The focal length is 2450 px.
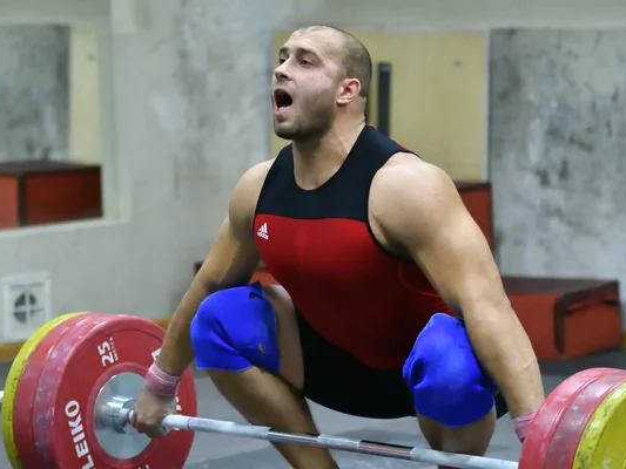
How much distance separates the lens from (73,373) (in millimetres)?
5461

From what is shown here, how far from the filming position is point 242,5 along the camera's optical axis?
1037 cm

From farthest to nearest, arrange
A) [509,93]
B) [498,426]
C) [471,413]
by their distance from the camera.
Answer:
[509,93], [498,426], [471,413]

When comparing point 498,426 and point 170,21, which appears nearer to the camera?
point 498,426

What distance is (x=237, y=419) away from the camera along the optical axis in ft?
24.9

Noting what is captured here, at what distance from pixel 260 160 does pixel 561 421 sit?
6.48m

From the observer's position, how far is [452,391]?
4.35m

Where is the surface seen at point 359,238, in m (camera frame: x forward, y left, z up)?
(4.65, -0.09, -0.01)

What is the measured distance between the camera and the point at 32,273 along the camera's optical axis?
30.7ft

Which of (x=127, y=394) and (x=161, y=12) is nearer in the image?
(x=127, y=394)

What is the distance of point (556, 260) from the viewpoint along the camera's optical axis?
984 cm

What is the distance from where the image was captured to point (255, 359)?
4.98 metres

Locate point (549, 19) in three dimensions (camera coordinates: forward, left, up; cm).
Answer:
(964, -93, 85)

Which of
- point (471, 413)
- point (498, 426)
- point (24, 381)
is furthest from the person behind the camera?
point (498, 426)

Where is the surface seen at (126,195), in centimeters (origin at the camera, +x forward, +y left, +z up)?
(998, 76, 16)

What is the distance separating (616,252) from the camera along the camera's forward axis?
379 inches

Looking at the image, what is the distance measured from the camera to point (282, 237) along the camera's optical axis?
4818 mm

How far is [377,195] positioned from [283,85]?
32 cm

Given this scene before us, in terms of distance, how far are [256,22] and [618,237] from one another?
6.24ft

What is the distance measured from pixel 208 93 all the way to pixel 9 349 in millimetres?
1648

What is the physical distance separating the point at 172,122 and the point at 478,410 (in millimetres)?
5866

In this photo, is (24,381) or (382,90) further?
(382,90)

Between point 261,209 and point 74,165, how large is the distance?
502 centimetres
